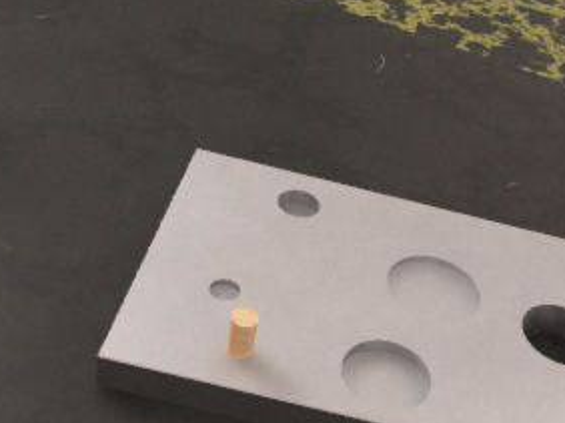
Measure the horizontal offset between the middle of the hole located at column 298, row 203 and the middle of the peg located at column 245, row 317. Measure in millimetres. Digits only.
90
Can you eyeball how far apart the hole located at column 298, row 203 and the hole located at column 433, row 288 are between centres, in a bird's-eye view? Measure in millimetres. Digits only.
71
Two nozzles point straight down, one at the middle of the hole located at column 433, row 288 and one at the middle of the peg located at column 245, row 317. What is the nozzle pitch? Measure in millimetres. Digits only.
89
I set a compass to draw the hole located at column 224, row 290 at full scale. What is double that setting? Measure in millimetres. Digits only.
12
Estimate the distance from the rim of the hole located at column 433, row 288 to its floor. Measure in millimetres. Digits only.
3
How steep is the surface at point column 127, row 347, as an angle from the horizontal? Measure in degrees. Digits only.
0
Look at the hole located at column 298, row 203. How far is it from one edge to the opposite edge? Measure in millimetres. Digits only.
19
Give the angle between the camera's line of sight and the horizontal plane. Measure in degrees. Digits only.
39
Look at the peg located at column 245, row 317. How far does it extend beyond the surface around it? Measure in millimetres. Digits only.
17
